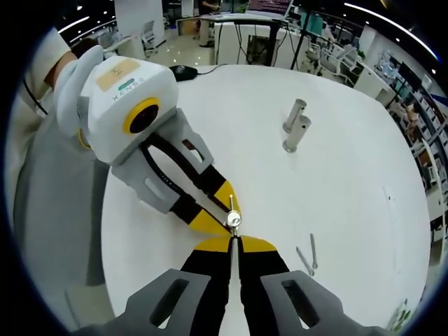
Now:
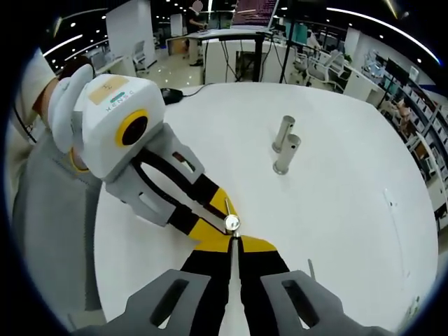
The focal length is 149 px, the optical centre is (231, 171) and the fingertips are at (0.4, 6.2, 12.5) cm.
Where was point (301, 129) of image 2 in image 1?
[310, 115]
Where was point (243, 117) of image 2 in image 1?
[255, 98]
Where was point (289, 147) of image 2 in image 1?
[299, 126]
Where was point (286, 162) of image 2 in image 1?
[295, 141]
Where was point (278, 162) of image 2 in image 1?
[288, 141]
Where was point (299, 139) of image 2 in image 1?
[309, 121]
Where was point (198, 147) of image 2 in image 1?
[207, 127]
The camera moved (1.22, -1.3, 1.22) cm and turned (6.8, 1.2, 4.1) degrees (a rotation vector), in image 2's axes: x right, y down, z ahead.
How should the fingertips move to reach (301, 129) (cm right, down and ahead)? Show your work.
Same point in image 1: (310, 115)
Lens distortion: too large to triangulate
Depth ~ 28.9 cm
Right of the camera ~ 15.3 cm
Down from the camera ~ -9.0 cm
Offset = (right, down, depth) - fingertips = (15.3, -9.0, 28.9) - (0.4, 6.2, 12.5) = (14.9, -15.2, 16.4) cm
Between the fingers? no
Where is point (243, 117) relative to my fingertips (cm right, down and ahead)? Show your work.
Same point in image 1: (255, 98)
Lens distortion: small
Corrected for the turn = (255, 98) rotated by (-6.8, -1.2, -4.1) degrees = (246, 118)
Parallax in x = 246 - 243 = 3 px, too small to triangulate
Depth ~ 30.0 cm
Right of the camera ~ 2.6 cm
Down from the camera ~ -11.3 cm
Offset = (right, down, depth) - fingertips = (2.6, -11.3, 30.0) - (0.4, 6.2, 12.5) = (2.2, -17.5, 17.5) cm
Between the fingers? no
